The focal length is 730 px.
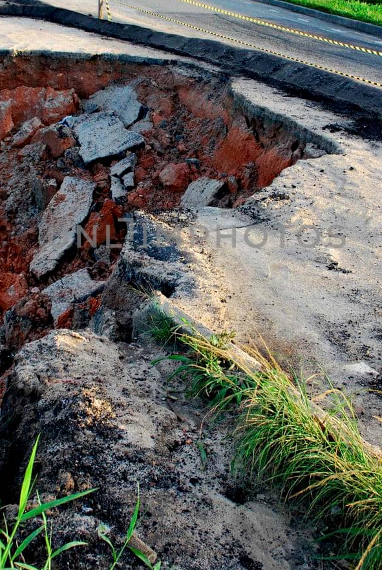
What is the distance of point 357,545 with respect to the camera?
9.44ft

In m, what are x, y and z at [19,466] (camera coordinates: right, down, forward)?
(-0.81, 0.85, 3.52)

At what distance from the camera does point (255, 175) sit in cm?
786

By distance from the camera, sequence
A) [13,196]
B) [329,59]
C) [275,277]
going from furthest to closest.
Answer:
1. [329,59]
2. [13,196]
3. [275,277]

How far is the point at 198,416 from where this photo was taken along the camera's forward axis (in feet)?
11.9

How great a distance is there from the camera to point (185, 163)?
8522mm

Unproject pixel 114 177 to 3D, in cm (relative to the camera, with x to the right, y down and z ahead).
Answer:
(-91, -127, 857)

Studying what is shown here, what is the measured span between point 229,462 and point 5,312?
451cm

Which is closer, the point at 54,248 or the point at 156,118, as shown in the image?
the point at 54,248

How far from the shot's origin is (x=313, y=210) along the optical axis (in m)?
6.10

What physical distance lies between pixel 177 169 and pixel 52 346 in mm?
4683

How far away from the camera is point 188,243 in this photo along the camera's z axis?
18.0 ft

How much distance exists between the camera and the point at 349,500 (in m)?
2.96

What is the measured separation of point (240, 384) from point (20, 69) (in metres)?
7.91

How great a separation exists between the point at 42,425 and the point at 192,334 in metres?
0.99

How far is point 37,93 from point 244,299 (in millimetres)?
6458

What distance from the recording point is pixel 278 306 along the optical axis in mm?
4746

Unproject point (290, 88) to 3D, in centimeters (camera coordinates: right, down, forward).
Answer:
(128, -253, 924)

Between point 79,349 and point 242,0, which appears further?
point 242,0

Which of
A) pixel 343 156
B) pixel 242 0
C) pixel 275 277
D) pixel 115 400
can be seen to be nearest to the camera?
pixel 115 400

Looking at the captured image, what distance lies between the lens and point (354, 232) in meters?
5.81

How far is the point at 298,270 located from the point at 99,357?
5.95 ft
